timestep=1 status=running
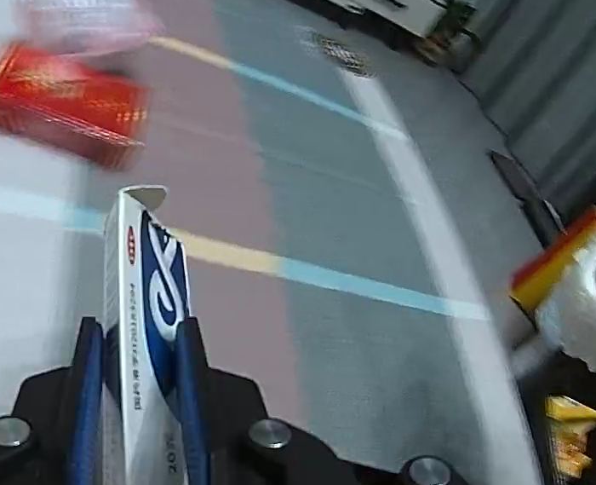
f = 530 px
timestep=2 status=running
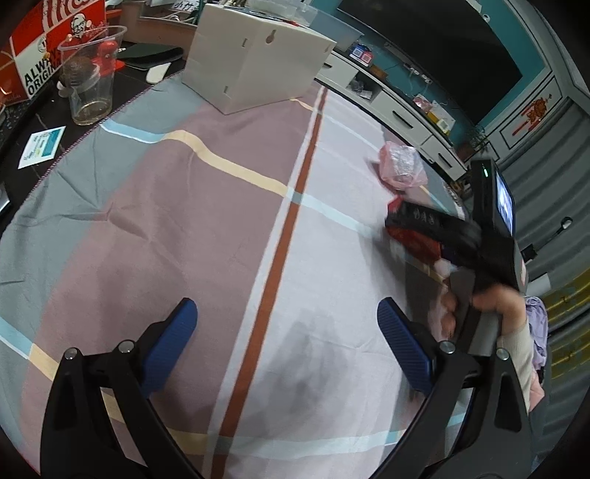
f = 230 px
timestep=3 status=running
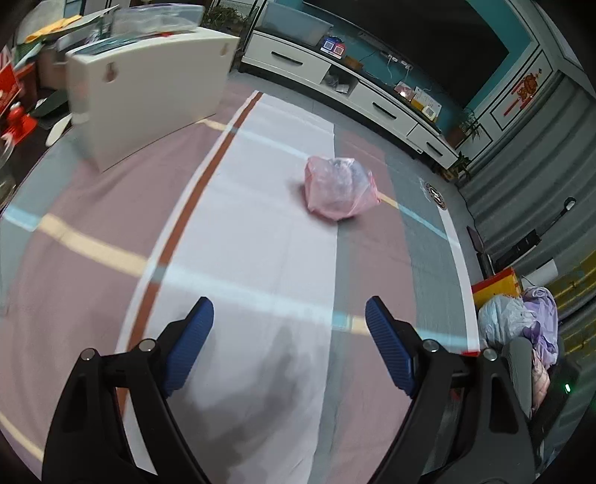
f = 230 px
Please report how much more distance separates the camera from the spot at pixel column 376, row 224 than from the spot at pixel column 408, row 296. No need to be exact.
Depth-wise, the spot at pixel column 376, row 224 exceeds the spot at pixel column 408, row 296 by 4 cm.

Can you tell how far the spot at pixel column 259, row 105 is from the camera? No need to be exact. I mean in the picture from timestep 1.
The depth at the spot at pixel column 259, row 105 is 41 cm.

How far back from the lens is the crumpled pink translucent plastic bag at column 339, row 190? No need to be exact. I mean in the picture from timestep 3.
The range from the camera to the crumpled pink translucent plastic bag at column 339, row 190 is 22 cm.

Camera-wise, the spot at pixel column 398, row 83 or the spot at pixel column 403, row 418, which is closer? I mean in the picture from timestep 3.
Between the spot at pixel column 398, row 83 and the spot at pixel column 403, row 418, the one more in the foreground is the spot at pixel column 403, row 418.

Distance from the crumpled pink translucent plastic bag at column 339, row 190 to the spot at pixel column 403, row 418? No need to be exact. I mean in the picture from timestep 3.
Going straight from the spot at pixel column 403, row 418 to the crumpled pink translucent plastic bag at column 339, row 190 covers 25 cm.

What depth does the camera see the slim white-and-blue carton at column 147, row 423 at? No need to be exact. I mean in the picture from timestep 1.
In camera coordinates, the slim white-and-blue carton at column 147, row 423 has a depth of 9 cm.

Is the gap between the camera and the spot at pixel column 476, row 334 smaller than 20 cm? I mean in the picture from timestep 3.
No

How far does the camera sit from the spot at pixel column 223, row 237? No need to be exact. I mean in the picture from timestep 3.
The estimated depth of the spot at pixel column 223, row 237 from the camera is 19 cm.

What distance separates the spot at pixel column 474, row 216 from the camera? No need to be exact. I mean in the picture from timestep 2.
In camera coordinates, the spot at pixel column 474, row 216 has a depth of 15 cm.

